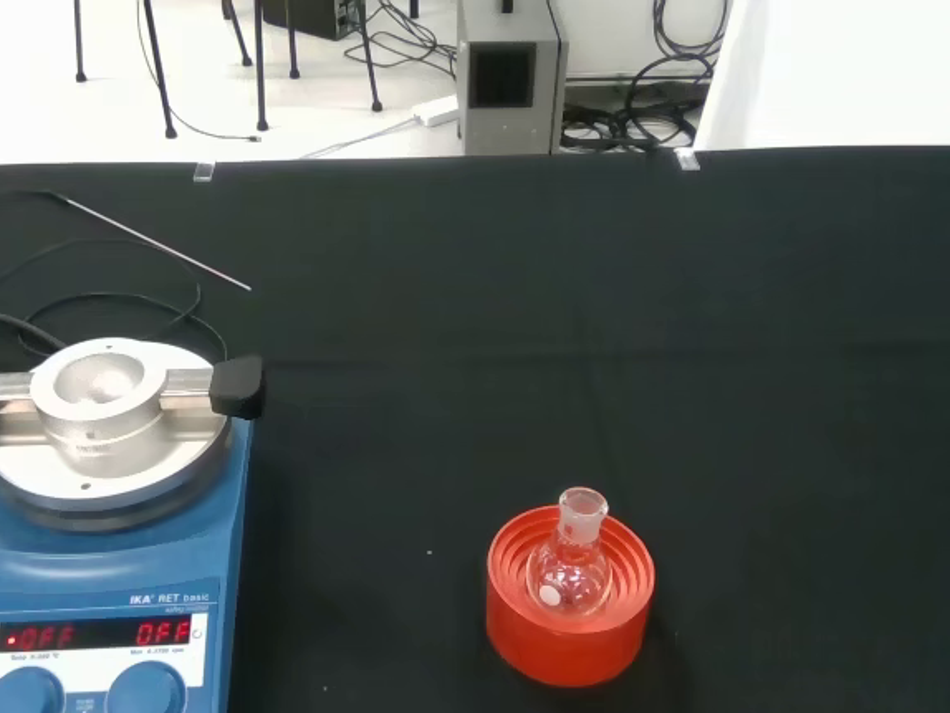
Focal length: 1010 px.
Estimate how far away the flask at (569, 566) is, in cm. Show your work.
Physical size ≈ 7.2 cm
Opposite edges: (569, 488), (569, 616)
Size in the image = 616 - 488 = 128 px
Distance from the camera = focal length · physical size / size in the image = 1010 · 7.2 / 128 = 56.8 cm
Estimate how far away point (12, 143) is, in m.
2.651
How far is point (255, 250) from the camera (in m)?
0.926
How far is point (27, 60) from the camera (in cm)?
304.8
